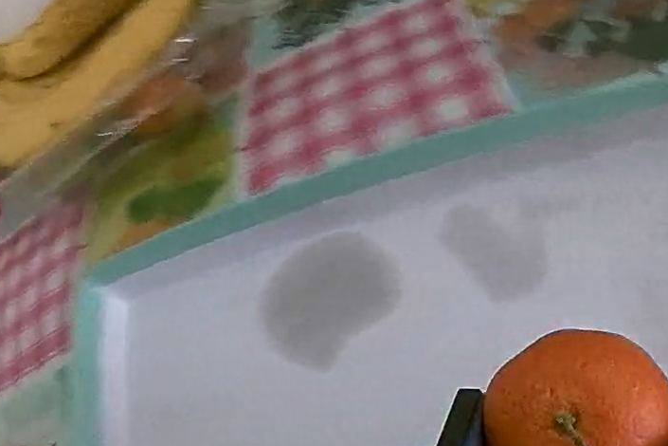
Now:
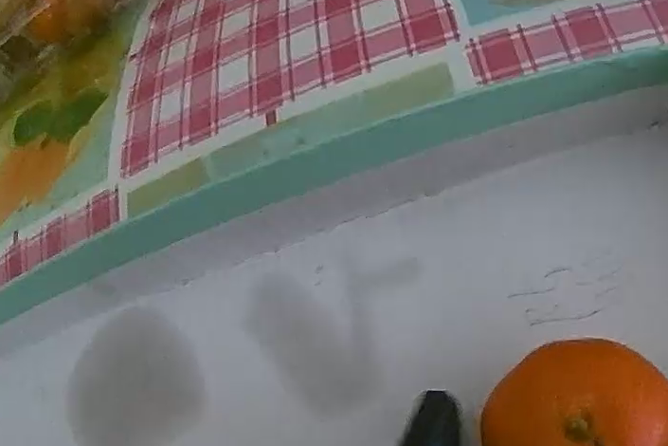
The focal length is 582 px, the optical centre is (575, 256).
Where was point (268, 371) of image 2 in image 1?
[400, 376]
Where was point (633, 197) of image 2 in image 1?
[654, 230]
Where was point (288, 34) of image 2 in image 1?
[377, 130]
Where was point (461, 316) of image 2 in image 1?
[542, 323]
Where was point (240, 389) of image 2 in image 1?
[377, 392]
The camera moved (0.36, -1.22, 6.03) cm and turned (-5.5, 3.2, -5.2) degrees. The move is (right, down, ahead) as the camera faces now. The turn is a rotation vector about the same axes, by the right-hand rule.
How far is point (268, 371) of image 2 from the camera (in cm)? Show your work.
Same point in image 1: (400, 376)
Lens distortion: too large to triangulate
Estimated depth ≈ 13.1 cm
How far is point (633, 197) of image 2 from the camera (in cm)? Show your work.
Same point in image 1: (654, 230)
Lens distortion: small
Corrected for the turn = (654, 230) rotated by (5.5, -3.2, 5.2) degrees = (626, 180)
Parallax in y = 180 - 197 = -17 px
Pixels from centre = 180 - 256 = -76 px
Depth = (focal length × move down - pixels from centre × move ahead) / parallax = (582 × (-1.22) - (-76) × 6.03) / (-17) = (-710.04 - (-458.28)) / (-17) = -251.76 / (-17) = 14.8 cm
